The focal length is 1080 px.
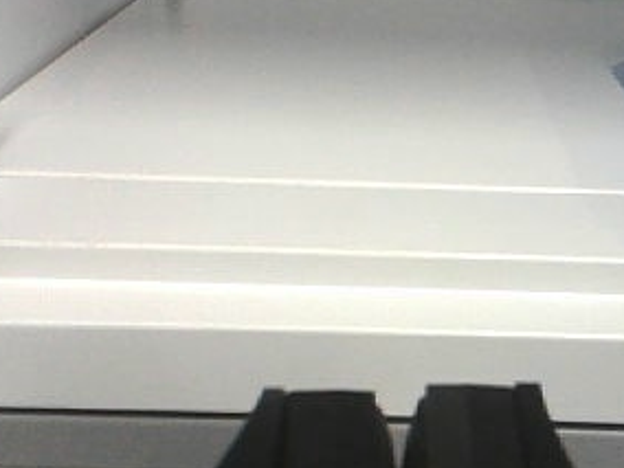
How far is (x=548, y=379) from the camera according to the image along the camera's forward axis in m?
0.262

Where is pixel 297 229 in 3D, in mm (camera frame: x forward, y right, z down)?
(308, -4, -1)

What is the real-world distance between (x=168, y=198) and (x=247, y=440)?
0.762 feet

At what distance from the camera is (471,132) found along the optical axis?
0.394 meters

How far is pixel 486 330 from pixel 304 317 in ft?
0.149

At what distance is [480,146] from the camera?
1.236ft

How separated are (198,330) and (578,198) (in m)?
0.130

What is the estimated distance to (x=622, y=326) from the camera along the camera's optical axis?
263 millimetres

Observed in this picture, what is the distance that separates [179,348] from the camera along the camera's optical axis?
10.61 inches

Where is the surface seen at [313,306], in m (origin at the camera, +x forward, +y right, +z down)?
(0.277, 0.001, 0.019)

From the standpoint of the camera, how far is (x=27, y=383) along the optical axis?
0.276 meters

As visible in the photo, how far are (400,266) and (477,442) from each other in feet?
0.611

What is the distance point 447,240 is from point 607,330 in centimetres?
5.6

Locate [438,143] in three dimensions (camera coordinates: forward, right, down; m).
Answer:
(0.380, 0.045, -0.032)

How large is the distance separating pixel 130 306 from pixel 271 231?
48 mm

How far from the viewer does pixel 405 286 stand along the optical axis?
11.21 inches

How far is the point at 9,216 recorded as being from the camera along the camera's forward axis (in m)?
0.316

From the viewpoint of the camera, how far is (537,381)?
0.261 meters
